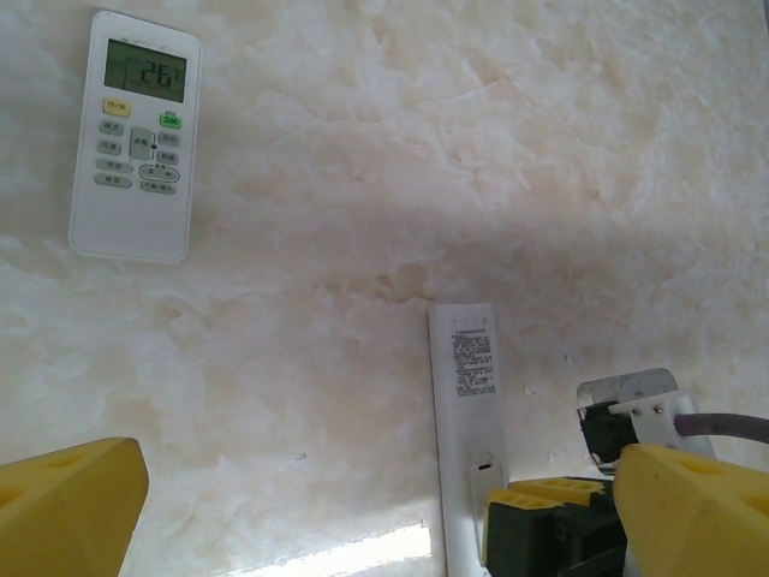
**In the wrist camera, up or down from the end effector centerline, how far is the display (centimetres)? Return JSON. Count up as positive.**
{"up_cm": 6.8}

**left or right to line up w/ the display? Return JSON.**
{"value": "left"}

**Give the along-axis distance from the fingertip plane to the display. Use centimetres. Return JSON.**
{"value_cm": 20.3}

